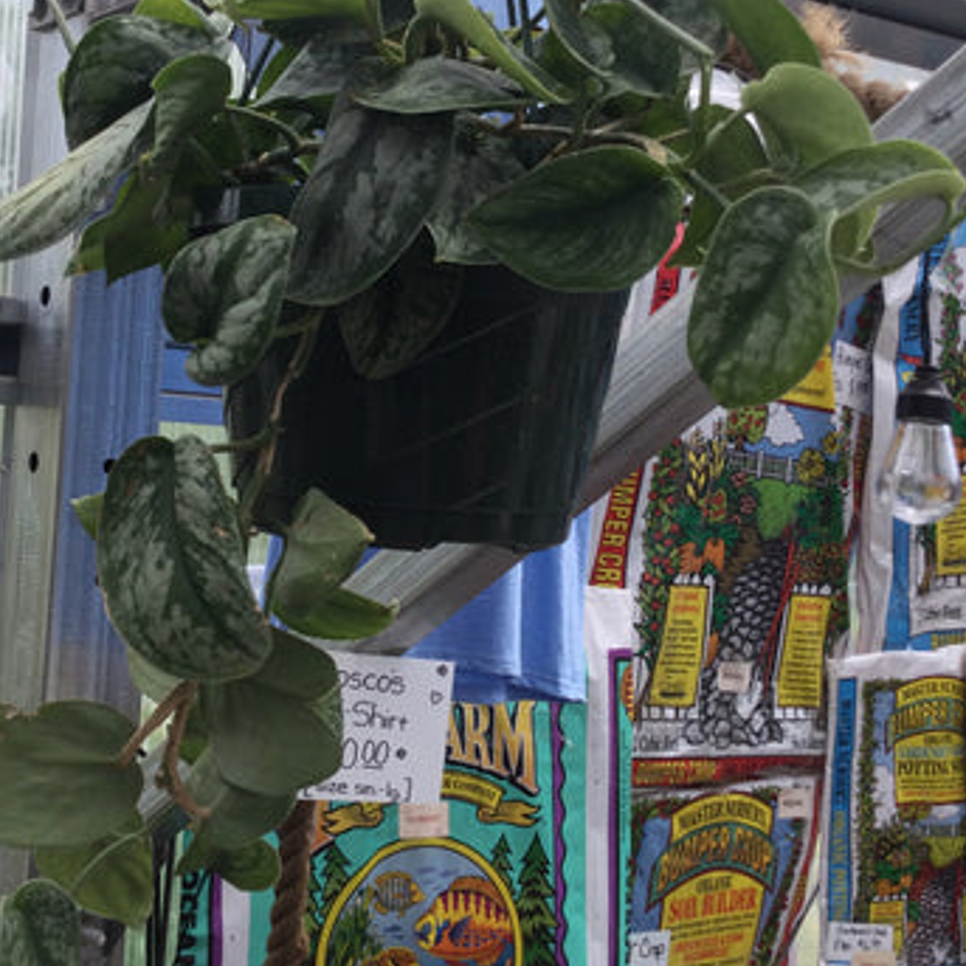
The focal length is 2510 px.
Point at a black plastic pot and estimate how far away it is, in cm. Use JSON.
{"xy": [449, 421], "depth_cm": 143.7}
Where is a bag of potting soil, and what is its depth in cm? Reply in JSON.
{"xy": [702, 958], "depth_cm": 280.9}
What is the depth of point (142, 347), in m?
2.400
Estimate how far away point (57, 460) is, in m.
2.369
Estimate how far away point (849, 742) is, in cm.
296.6
